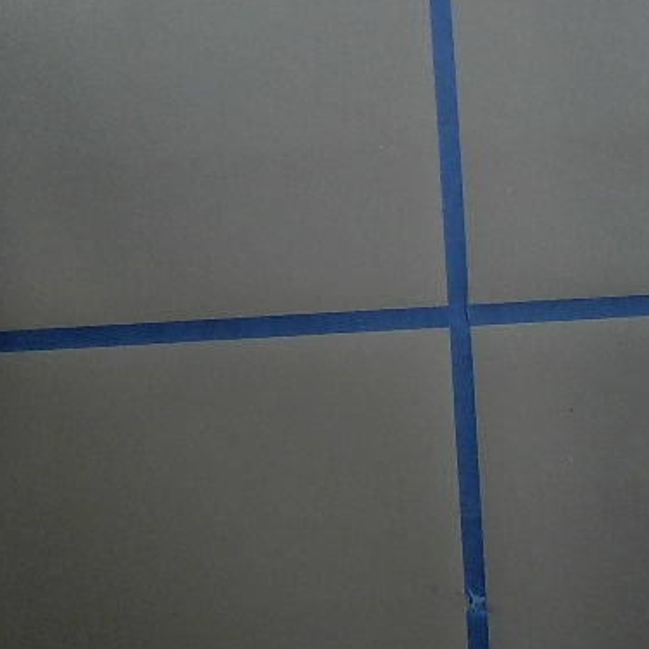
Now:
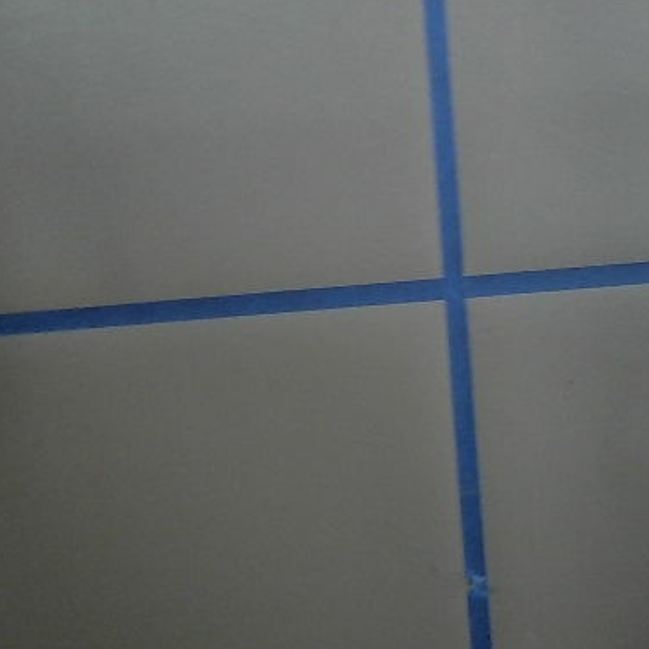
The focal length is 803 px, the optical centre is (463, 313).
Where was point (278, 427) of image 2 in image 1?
[284, 447]
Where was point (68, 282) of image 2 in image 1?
[82, 300]
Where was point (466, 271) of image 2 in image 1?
[471, 300]
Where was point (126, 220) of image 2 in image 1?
[141, 241]
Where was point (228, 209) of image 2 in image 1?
[240, 234]
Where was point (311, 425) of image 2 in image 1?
[316, 446]
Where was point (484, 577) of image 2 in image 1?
[483, 597]
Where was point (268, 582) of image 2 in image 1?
[271, 597]
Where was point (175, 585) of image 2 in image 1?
[180, 598]
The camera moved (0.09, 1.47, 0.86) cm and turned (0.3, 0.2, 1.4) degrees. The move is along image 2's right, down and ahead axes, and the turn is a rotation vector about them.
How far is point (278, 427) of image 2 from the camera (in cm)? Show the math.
In image 1: (284, 447)
Lens distortion: small
Corrected for the turn = (284, 447) rotated by (-0.3, -0.2, -1.4) degrees = (284, 456)
Shift in y = 456 - 427 = 29 px
Pixels from centre = 456 - 313 = 143 px
Depth = (focal length × move down - pixels from centre × move ahead) / shift = (803 × 1.47 - 143 × 0.86) / 29 = (1180.41 - 122.98) / 29 = 1057.43 / 29 = 36.5 cm
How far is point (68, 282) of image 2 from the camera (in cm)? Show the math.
In image 1: (82, 300)
Lens distortion: small
Corrected for the turn = (82, 300) rotated by (-0.3, -0.2, -1.4) degrees = (78, 314)
Shift in y = 314 - 282 = 32 px
Pixels from centre = 314 - 313 = 1 px
Depth = (focal length × move down - pixels from centre × move ahead) / shift = (803 × 1.47 - 1 × 0.86) / 32 = (1180.41 - 0.86) / 32 = 1179.55 / 32 = 36.9 cm
